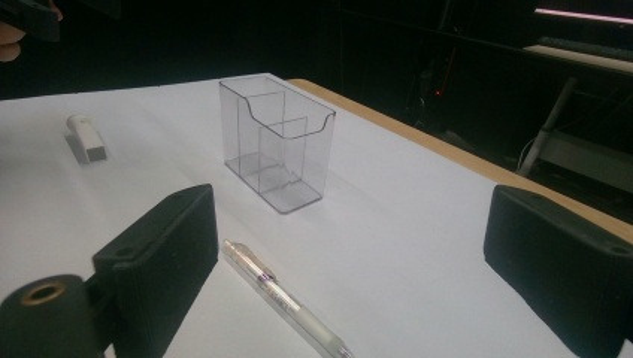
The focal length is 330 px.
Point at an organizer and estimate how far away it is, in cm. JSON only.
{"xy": [275, 142], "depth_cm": 29.6}
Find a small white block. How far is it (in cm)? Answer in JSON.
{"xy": [88, 137], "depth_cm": 37.8}
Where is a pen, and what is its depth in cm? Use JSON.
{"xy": [288, 303], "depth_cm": 24.2}
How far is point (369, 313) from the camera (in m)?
0.246
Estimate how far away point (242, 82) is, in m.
0.374
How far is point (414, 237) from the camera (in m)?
0.327
